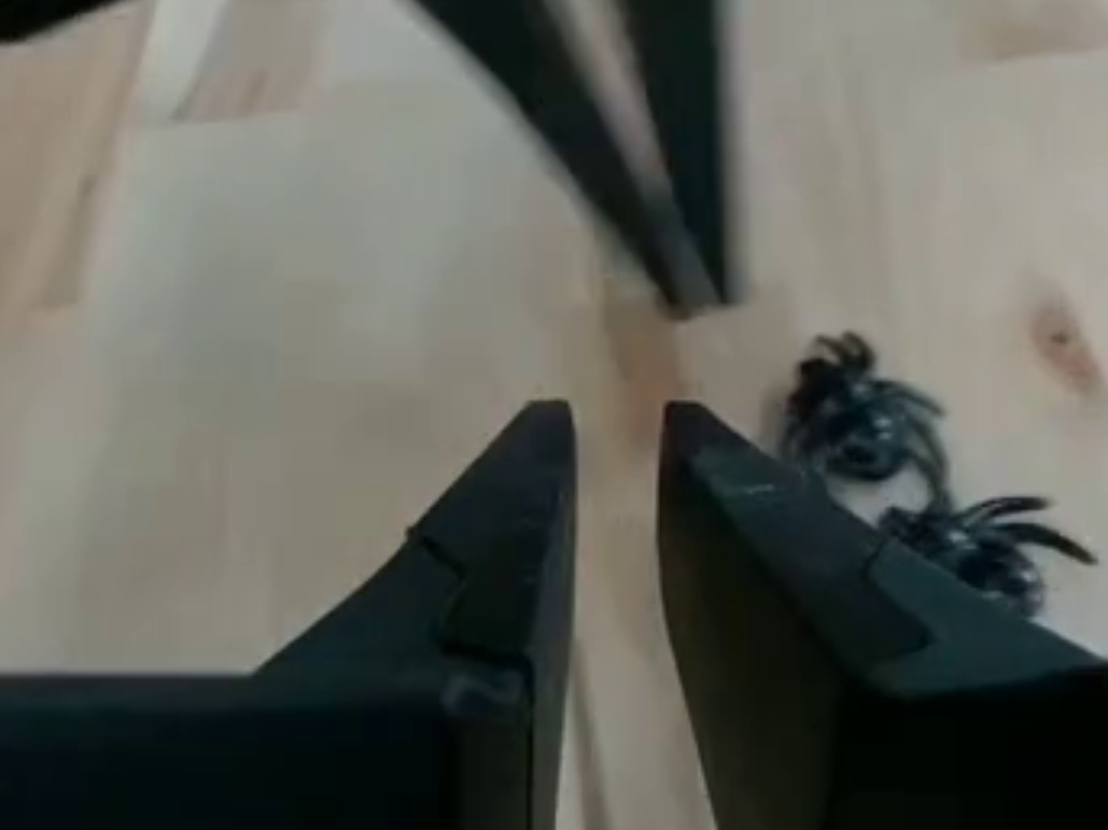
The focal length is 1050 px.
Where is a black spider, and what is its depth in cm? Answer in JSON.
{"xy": [860, 418], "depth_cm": 16.0}
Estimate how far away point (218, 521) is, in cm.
16.6
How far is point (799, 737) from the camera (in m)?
0.068
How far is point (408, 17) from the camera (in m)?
0.243
